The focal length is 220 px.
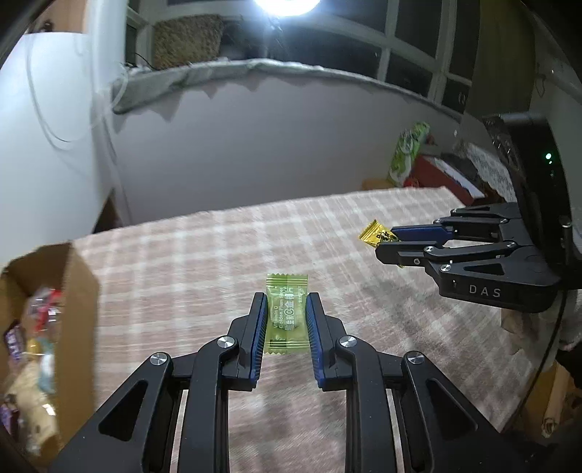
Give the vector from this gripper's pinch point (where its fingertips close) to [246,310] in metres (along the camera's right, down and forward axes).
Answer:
(-0.035, 0.026, 0.059)

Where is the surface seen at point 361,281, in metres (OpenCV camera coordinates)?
(0.079, 0.042, 0.223)

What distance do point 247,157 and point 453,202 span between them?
590mm

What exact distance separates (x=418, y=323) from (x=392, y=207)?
0.201 metres

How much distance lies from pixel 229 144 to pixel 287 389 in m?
0.643

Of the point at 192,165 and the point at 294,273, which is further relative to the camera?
the point at 192,165

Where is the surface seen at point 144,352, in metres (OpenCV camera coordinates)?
(-0.121, 0.095, 0.145)

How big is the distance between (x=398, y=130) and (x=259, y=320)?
955mm

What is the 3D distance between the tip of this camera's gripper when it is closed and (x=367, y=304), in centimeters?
11.1

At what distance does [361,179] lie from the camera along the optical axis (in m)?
0.888

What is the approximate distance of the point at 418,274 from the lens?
0.236 meters

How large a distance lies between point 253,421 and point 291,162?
0.726 metres

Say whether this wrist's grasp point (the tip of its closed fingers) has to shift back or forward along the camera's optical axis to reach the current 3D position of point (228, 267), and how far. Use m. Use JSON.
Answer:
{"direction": "forward", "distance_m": 0.090}

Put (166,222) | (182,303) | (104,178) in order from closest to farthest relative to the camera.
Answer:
(182,303) → (166,222) → (104,178)

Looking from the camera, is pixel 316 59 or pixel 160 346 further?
pixel 316 59

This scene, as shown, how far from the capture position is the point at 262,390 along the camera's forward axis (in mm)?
140

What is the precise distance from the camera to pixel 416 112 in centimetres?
71.5

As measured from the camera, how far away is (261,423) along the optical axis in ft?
0.392

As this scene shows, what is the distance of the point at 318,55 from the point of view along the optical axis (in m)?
1.032

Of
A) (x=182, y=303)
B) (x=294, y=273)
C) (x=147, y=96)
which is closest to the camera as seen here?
(x=182, y=303)

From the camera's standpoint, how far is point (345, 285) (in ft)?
0.715

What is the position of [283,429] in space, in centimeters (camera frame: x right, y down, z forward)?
(-0.2, 13.3, 11.7)

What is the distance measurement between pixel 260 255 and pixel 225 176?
52.6cm

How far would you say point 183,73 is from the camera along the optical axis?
41.6 cm

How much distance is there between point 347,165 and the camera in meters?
0.812

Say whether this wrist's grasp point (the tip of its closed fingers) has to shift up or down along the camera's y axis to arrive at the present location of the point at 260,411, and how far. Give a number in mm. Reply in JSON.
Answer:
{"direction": "down", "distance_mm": 88}

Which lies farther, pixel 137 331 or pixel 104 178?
pixel 104 178
